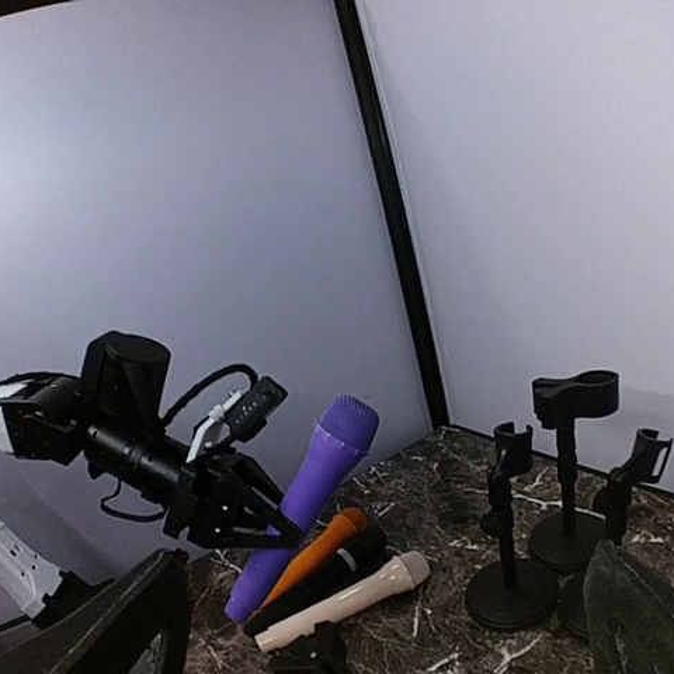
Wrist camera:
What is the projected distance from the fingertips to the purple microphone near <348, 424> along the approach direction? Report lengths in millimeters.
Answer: 231
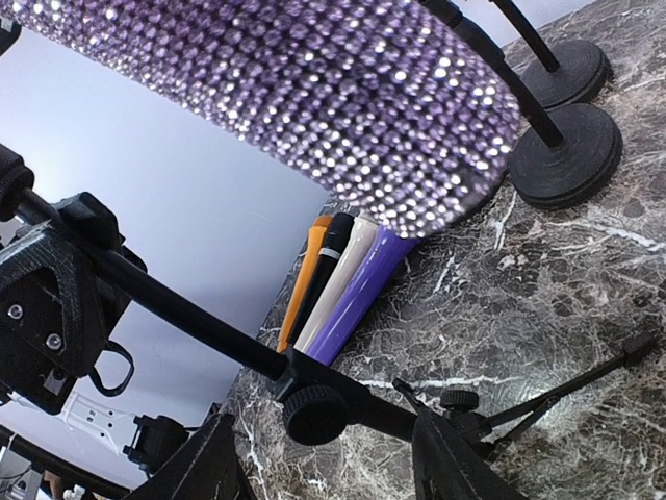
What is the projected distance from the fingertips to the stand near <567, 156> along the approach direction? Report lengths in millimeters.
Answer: 175
